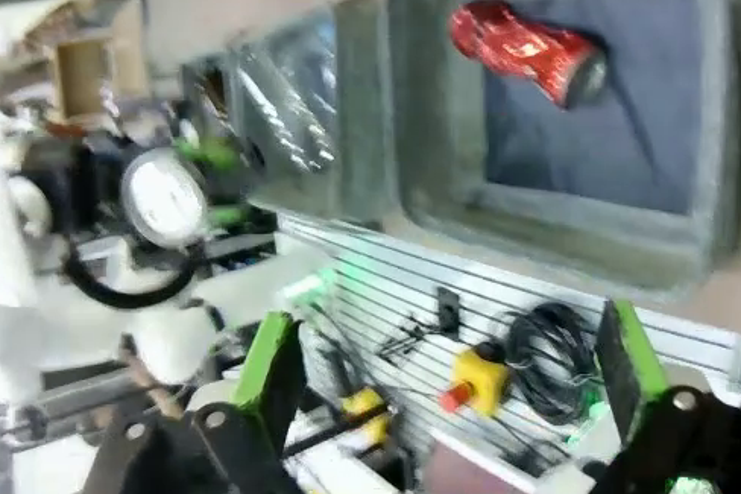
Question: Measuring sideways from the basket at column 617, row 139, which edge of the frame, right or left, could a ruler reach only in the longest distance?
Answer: Left.

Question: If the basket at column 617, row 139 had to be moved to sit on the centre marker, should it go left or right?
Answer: Left.

